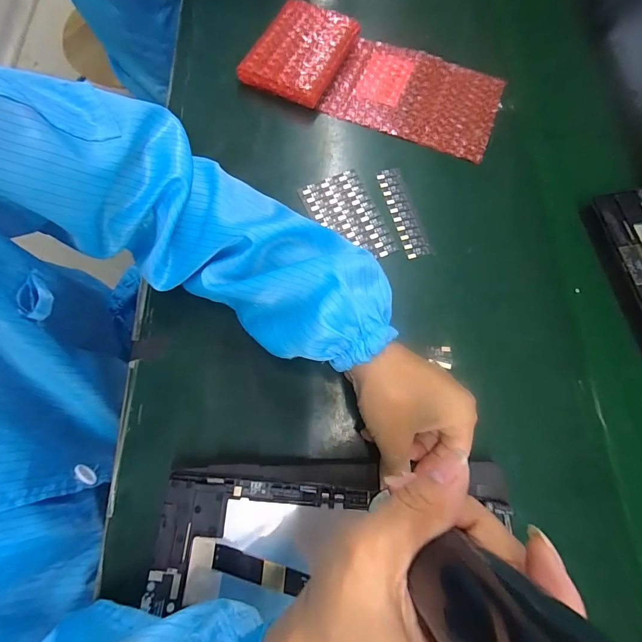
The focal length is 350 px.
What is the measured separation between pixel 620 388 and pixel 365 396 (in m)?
0.248

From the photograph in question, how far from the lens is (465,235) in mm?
333

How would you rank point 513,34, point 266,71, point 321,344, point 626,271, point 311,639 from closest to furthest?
point 311,639
point 321,344
point 626,271
point 266,71
point 513,34

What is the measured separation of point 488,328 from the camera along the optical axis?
1.041ft

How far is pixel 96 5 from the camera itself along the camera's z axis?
515 mm

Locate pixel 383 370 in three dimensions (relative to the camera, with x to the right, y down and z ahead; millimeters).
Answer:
(39, 29, 225)

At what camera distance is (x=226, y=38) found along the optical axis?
572 mm

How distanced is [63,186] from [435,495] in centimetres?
24.4

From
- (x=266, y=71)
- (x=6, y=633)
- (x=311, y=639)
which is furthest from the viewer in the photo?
(x=266, y=71)

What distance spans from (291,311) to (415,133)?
0.842ft

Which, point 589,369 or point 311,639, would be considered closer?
point 311,639

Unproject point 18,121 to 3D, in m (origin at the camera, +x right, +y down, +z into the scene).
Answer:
(-0.158, -0.106, 0.177)

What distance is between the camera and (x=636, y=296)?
31.2 cm

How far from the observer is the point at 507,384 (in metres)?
0.312

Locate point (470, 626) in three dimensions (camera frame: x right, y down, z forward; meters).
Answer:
(0.053, 0.106, 0.136)

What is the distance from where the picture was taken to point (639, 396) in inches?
12.22

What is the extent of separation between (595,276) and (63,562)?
1.644 ft

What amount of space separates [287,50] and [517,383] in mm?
408

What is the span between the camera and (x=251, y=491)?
26.4 cm

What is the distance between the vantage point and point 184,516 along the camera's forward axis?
258 millimetres

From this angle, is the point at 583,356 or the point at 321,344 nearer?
the point at 321,344

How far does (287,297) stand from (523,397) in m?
0.226

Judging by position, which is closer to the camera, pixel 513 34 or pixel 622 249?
pixel 622 249
